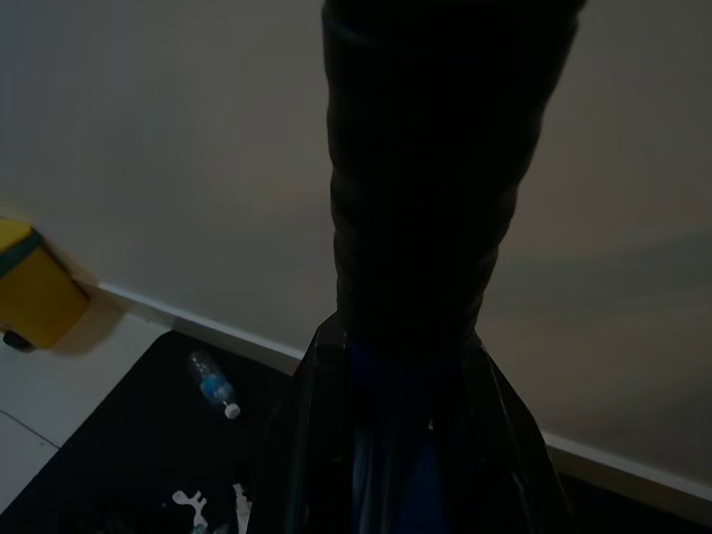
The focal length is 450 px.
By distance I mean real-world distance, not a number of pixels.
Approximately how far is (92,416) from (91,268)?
362 mm

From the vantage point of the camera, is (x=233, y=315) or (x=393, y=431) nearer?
(x=393, y=431)

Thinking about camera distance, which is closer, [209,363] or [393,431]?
[393,431]

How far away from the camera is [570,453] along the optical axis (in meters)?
0.70

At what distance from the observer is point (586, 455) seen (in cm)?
68.9

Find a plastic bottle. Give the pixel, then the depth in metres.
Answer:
(213,385), 0.948 metres

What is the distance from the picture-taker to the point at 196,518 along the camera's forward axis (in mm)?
810

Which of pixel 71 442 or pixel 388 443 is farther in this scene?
pixel 71 442

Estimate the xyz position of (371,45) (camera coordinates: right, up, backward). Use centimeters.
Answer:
(0.2, 3.2, -6.5)

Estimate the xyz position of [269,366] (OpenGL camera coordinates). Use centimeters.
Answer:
(-19.7, -22.7, -101.2)

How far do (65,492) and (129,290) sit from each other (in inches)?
17.83

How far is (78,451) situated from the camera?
3.139 feet

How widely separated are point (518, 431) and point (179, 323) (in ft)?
3.71

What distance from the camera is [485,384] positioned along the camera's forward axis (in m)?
0.07

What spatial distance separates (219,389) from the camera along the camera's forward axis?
94.5 cm

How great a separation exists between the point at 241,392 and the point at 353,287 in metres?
0.98

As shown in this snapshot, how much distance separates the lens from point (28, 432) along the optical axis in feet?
3.38

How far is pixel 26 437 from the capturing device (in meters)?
1.02
